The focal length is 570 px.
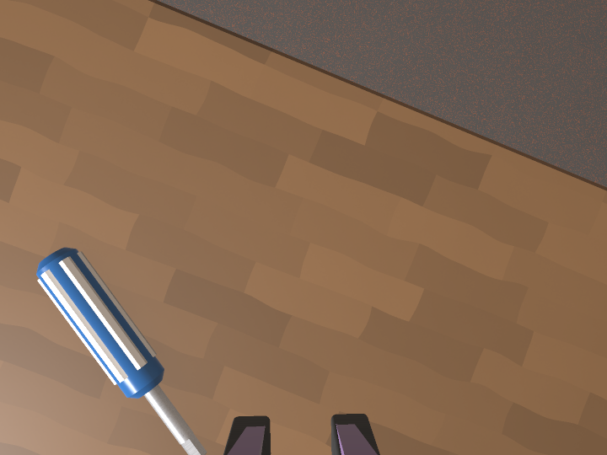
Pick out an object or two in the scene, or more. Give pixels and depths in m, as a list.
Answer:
- screwdriver (110, 335): 0.227 m

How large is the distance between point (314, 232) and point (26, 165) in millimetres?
126

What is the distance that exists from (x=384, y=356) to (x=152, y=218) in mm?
118

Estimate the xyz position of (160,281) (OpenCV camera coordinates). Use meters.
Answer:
(-0.062, 0.024, 0.246)

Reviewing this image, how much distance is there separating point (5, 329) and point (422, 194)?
0.189m

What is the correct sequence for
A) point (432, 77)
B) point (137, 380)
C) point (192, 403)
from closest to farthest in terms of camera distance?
point (137, 380) → point (192, 403) → point (432, 77)

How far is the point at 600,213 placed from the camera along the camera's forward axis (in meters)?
0.255

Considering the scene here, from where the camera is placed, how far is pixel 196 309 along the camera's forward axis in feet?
0.812

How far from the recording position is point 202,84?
0.804ft

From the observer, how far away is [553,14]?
108.1cm

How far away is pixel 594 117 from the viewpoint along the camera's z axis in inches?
42.90

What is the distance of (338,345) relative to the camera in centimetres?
25.1

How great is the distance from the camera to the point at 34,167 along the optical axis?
24.3 cm

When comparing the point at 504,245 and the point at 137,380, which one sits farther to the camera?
the point at 504,245

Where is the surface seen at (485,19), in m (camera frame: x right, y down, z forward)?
(0.343, -0.392, 1.075)

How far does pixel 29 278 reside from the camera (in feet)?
0.800

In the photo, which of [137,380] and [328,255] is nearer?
[137,380]

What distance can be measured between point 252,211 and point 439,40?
93.6 cm
